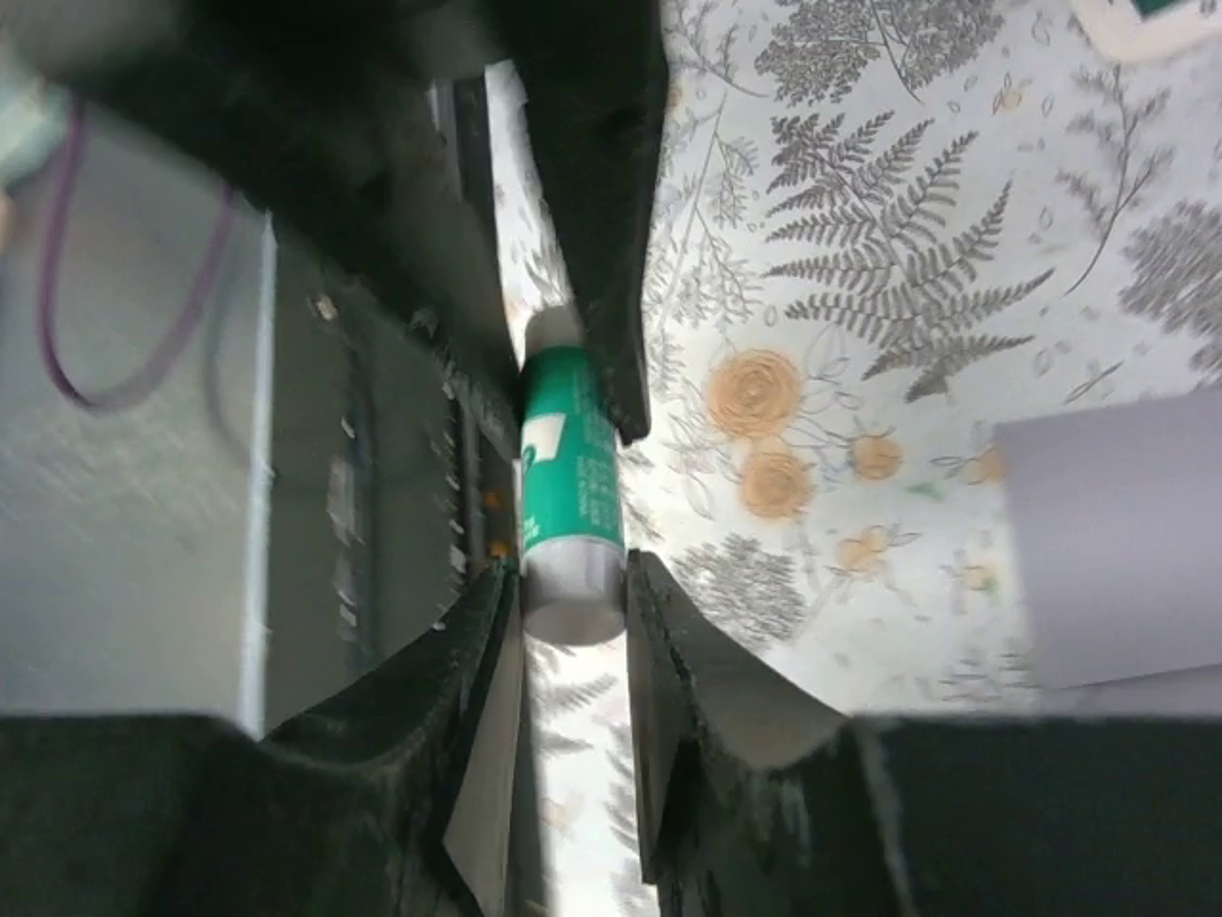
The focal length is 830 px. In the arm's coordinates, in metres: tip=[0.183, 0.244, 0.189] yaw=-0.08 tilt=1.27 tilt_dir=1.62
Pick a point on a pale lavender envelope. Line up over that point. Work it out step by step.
Pale lavender envelope: pixel (1198, 497)
Where the gripper would land: (574, 569)
Error right in the image ≈ 0.143 m
Error up in the image ≈ 0.050 m
Image right, in the arm's axes = (cos(yaw), sin(yaw)) = (cos(-0.08), sin(-0.08)) = (0.997, -0.080)
Image up, in the arm's axes = (-sin(yaw), cos(yaw)) = (0.080, 0.997)
Move = error right × image right + error up × image up = 0.143 × (0.997, -0.080) + 0.050 × (0.080, 0.997) = (0.147, 0.038) m
Target = tip + move = (0.183, 0.244) + (0.147, 0.038) = (0.330, 0.282) m
Length of the move = √(0.147² + 0.038²) = 0.152 m
Lined up to begin with (within 0.02 m)? 0.152 ≥ 0.02, so no
